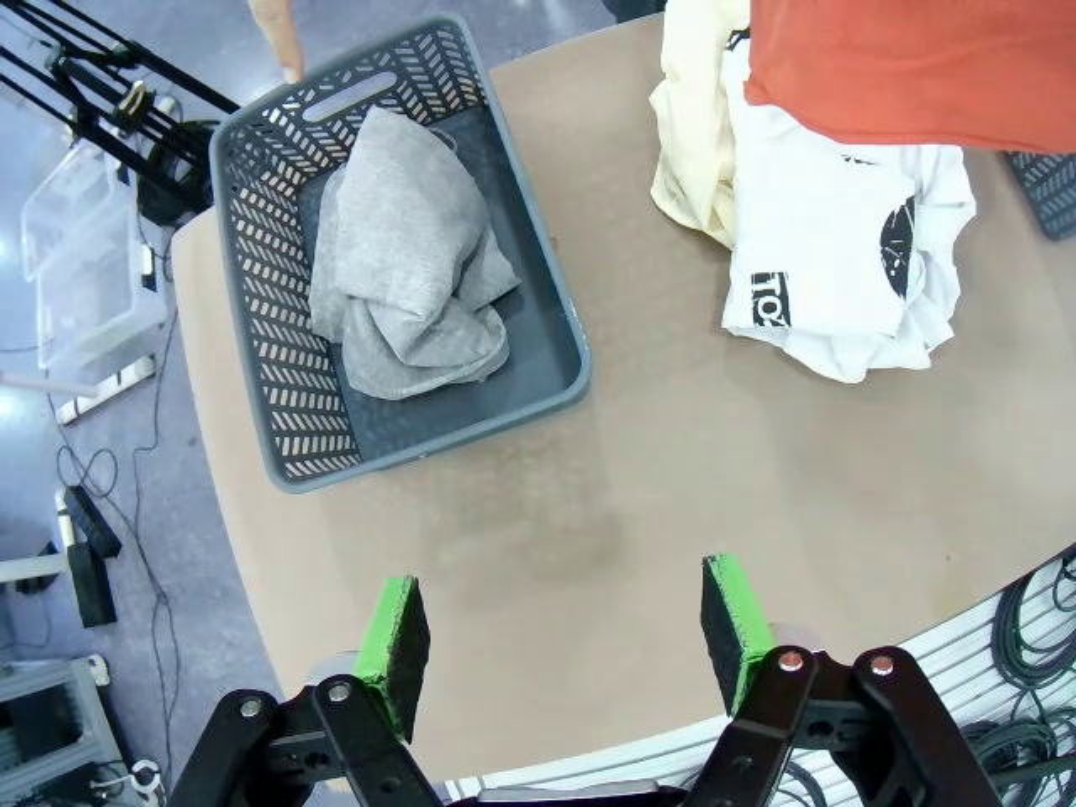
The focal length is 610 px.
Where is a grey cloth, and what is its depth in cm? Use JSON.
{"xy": [412, 269], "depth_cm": 38.5}
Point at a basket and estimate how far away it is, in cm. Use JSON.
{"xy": [323, 432], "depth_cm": 45.3}
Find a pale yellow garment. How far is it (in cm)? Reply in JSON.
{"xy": [696, 163], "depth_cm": 41.9}
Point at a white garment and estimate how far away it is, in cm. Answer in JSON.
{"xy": [838, 286], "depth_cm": 37.3}
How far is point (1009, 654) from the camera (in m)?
0.494
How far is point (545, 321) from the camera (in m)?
0.475
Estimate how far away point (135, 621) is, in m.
1.536
